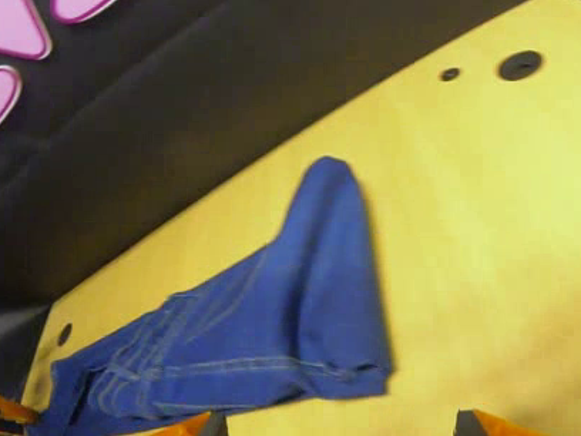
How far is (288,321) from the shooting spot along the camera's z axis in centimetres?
34.8

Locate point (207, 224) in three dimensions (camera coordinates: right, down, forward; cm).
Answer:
(-11.9, 1.0, 64.3)

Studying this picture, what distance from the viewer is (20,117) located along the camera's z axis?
1.665 ft

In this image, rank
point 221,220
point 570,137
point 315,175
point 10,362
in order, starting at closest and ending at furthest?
point 570,137
point 315,175
point 221,220
point 10,362

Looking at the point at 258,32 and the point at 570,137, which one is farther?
the point at 258,32

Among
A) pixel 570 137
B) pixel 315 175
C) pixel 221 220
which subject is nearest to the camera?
pixel 570 137

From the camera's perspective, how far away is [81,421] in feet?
1.820

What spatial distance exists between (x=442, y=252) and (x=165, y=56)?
1.288 feet

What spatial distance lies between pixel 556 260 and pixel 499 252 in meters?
0.046

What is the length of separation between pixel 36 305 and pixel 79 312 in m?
0.171

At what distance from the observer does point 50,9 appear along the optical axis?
0.405m

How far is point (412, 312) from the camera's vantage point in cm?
32.3

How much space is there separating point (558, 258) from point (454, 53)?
36.0 cm

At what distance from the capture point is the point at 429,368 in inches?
11.10

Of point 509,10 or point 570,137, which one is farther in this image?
point 509,10

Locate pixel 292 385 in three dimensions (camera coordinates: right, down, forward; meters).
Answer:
(0.000, 0.140, 0.318)

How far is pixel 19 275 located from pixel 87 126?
436mm

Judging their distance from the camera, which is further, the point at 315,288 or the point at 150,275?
the point at 150,275

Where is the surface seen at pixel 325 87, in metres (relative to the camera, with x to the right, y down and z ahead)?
(0.043, -0.192, 0.571)

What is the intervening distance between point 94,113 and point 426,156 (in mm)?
408

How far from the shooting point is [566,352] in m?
0.223

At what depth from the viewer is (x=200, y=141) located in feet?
1.999

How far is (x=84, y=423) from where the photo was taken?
543 millimetres
